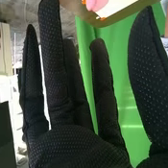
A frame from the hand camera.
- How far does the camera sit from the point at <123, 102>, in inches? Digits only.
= 39.7
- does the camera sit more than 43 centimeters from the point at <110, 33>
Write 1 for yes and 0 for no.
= 1
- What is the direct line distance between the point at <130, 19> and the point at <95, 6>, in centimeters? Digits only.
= 90.7
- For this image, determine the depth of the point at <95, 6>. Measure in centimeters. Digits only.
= 12.3
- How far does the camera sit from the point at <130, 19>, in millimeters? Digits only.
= 912
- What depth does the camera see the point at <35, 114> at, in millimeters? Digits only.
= 98
